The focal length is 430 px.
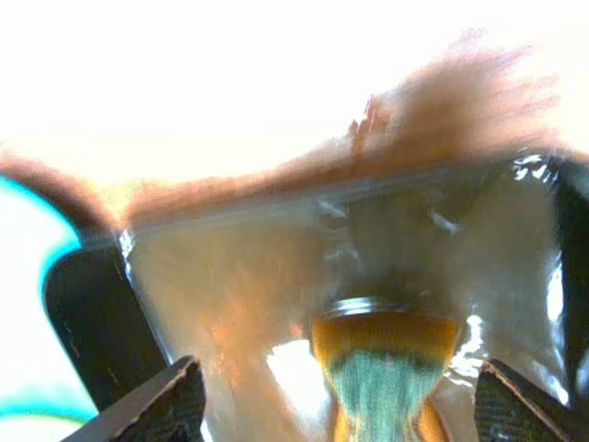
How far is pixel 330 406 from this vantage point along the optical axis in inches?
7.76

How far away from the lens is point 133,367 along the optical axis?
191 millimetres

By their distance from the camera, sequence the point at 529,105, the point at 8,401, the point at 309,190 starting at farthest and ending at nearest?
the point at 8,401, the point at 309,190, the point at 529,105

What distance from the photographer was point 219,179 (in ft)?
0.574

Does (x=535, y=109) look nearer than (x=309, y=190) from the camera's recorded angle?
Yes

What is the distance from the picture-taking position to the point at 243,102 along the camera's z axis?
0.162 meters

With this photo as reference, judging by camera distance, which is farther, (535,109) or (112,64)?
(112,64)

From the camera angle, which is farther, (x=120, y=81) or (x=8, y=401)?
(x=8, y=401)

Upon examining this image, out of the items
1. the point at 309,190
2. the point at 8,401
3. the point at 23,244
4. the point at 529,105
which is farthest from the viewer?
the point at 8,401

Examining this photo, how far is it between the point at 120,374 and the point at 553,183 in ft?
0.607

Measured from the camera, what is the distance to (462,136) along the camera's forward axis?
14.8cm

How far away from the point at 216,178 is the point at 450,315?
0.356ft

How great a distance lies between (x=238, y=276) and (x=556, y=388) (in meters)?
0.140

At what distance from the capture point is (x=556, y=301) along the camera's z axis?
0.154 metres

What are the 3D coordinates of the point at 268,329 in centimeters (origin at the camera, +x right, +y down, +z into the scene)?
(-1.1, 4.7, 18.9)

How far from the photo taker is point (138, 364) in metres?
0.194

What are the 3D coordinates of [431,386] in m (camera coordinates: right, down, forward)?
(0.048, 0.058, 0.145)

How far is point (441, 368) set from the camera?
0.145m

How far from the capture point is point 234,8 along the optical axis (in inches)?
5.97

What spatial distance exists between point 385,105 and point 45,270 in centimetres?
13.0

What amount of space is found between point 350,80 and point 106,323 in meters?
0.136

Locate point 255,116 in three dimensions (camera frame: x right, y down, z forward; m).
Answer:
(-0.014, -0.039, 0.163)
